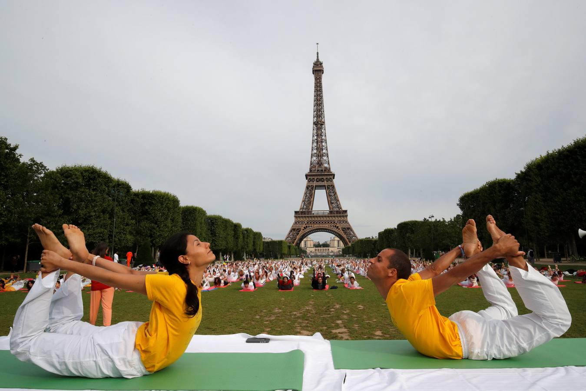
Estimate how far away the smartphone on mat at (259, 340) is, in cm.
412.9
